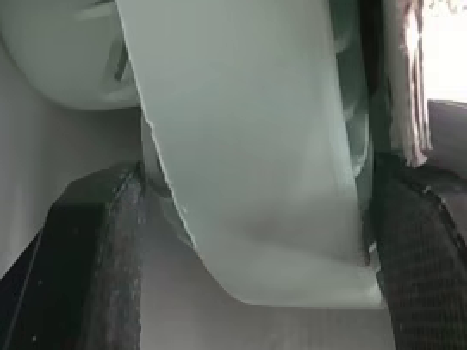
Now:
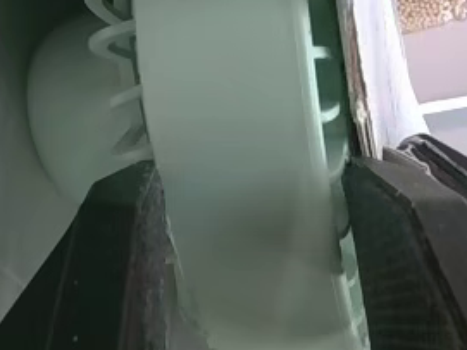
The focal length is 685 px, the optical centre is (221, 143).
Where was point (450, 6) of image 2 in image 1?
out of view
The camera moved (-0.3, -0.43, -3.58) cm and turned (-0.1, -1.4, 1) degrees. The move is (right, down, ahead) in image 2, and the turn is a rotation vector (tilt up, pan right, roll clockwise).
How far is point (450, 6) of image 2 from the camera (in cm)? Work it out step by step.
Same point in image 1: out of view, so can't triangulate
Depth by eye ≈ 52.4 cm
